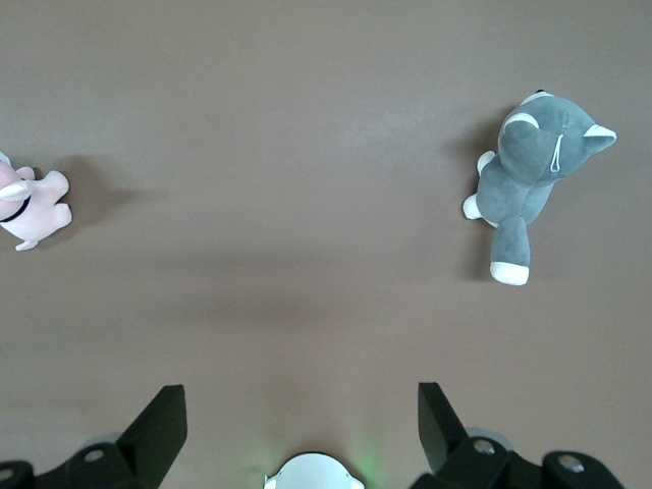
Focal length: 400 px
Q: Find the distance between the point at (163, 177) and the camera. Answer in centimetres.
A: Around 66.8 centimetres.
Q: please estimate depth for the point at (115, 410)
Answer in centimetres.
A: 74.2 centimetres.
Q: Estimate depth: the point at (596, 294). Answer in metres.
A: Somewhere near 0.671 metres.
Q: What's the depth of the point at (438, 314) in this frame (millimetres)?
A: About 689 millimetres.
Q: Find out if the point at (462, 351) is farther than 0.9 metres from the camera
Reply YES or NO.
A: NO
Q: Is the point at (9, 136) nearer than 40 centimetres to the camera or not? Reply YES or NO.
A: NO
